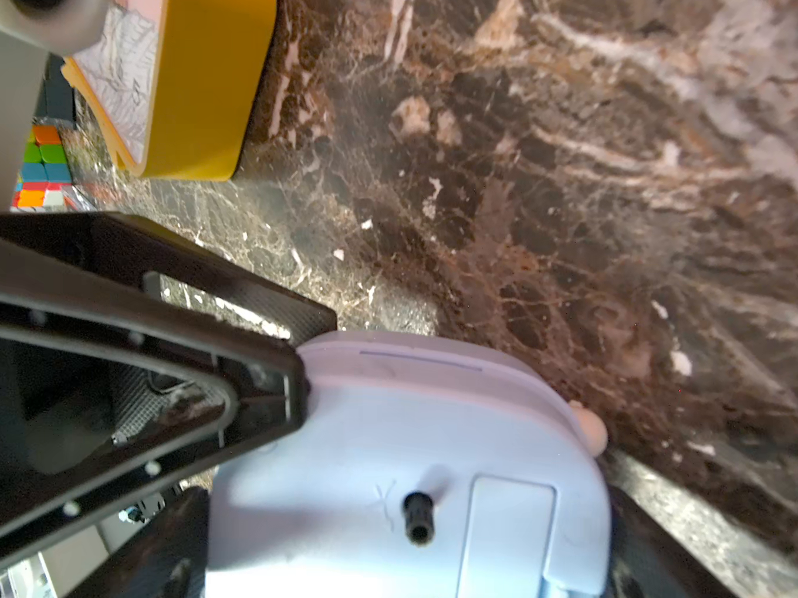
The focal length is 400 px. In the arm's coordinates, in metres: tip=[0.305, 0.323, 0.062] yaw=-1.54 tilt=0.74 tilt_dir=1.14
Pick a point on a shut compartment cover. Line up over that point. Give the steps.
Shut compartment cover: at (508, 533)
Where the gripper would land: (398, 504)
Offset right in the picture ≈ 0.027 m
Offset up in the picture ≈ 0.007 m (measured in the arm's xy plane; from this camera angle, the point appears below the landing spot)
Picture right, in the arm's axes = (cos(yaw), sin(yaw)) = (cos(-1.54), sin(-1.54)) = (0.031, -1.000)
Picture up, in the arm's axes = (-sin(yaw), cos(yaw)) = (1.000, 0.031)
Move = offset right × picture right + offset up × picture up = 0.027 × (0.031, -1.000) + 0.007 × (1.000, 0.031) = (0.008, -0.027) m
New position = tip + move = (0.305, 0.323) + (0.008, -0.027) = (0.313, 0.296) m
Length of the move = √(0.008² + (-0.027)²) = 0.028 m
Lined up before the move (within 0.02 m)? 0.028 ≥ 0.02, so no
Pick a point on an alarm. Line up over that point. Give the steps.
Alarm: at (373, 441)
Where the gripper would land: (398, 504)
Offset right in the picture ≈ 0.004 m
Offset up in the picture ≈ 0.023 m
Picture right, in the arm's axes = (cos(yaw), sin(yaw)) = (cos(-1.54), sin(-1.54)) = (0.031, -1.000)
Picture up, in the arm's axes = (-sin(yaw), cos(yaw)) = (1.000, 0.031)
Move = offset right × picture right + offset up × picture up = 0.004 × (0.031, -1.000) + 0.023 × (1.000, 0.031) = (0.023, -0.003) m
New position = tip + move = (0.305, 0.323) + (0.023, -0.003) = (0.328, 0.320) m
Length of the move = √(0.023² + (-0.003)²) = 0.023 m
Lined up before the move (within 0.02 m)? 0.023 ≥ 0.02, so no
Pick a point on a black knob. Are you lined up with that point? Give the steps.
Black knob: at (418, 517)
Where the gripper would land: (398, 504)
Offset right in the picture ≈ 0.014 m
Offset up in the picture ≈ 0.012 m (measured in the arm's xy plane; from this camera angle, the point appears below the landing spot)
Picture right, in the arm's axes = (cos(yaw), sin(yaw)) = (cos(-1.54), sin(-1.54)) = (0.031, -1.000)
Picture up, in the arm's axes = (-sin(yaw), cos(yaw)) = (1.000, 0.031)
Move = offset right × picture right + offset up × picture up = 0.014 × (0.031, -1.000) + 0.012 × (1.000, 0.031) = (0.012, -0.014) m
New position = tip + move = (0.305, 0.323) + (0.012, -0.014) = (0.317, 0.309) m
Length of the move = √(0.012² + (-0.014)²) = 0.018 m
Lined up (within 0.02 m)? 0.018 < 0.02, so yes
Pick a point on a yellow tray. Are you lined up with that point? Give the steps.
Yellow tray: at (210, 39)
Where the gripper would land: (398, 504)
Offset right in the picture ≈ -0.105 m
Offset up in the picture ≈ 0.125 m
Picture right, in the arm's axes = (cos(yaw), sin(yaw)) = (cos(-1.54), sin(-1.54)) = (0.031, -1.000)
Picture up, in the arm's axes = (-sin(yaw), cos(yaw)) = (1.000, 0.031)
Move = offset right × picture right + offset up × picture up = -0.105 × (0.031, -1.000) + 0.125 × (1.000, 0.031) = (0.122, 0.109) m
New position = tip + move = (0.305, 0.323) + (0.122, 0.109) = (0.427, 0.432) m
Length of the move = √(0.122² + 0.109²) = 0.164 m
Lined up (within 0.02 m)? 0.164 ≥ 0.02, so no
